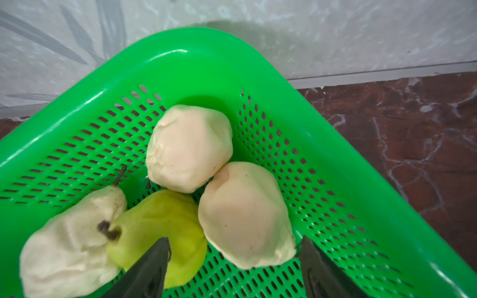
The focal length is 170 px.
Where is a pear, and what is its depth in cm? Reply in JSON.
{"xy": [67, 266], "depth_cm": 11.9}
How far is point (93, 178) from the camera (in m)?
0.154
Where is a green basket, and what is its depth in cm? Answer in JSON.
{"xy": [63, 154], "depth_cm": 12.5}
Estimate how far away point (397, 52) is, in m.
0.190
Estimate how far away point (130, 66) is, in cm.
11.4
